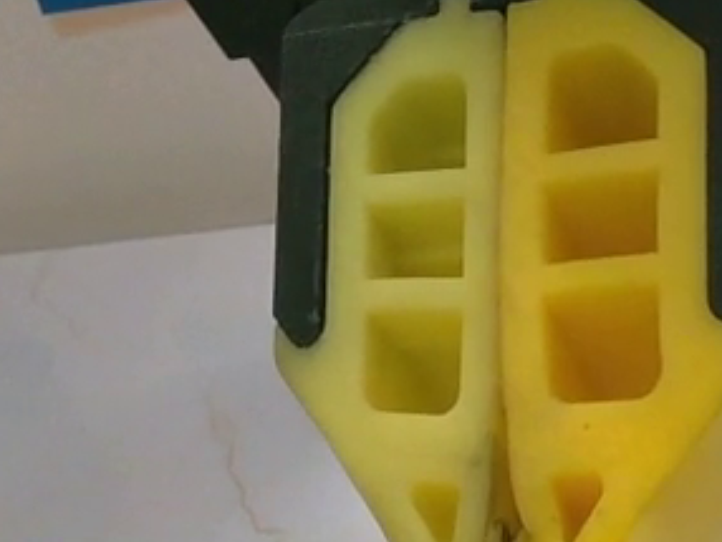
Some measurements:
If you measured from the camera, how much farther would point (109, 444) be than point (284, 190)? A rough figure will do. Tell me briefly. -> 370 millimeters behind.
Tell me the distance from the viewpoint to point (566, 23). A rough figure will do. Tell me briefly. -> Approximately 96 millimeters.
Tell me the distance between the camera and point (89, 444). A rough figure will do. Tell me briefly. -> Roughly 481 millimeters.
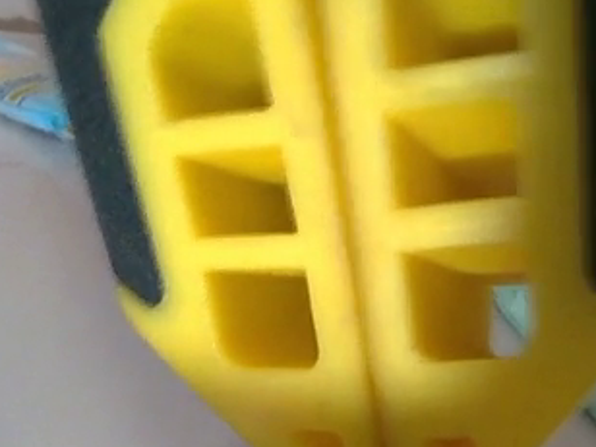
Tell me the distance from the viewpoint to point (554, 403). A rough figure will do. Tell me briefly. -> Approximately 59 millimeters.
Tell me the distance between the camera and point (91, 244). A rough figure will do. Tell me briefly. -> Roughly 409 millimeters.
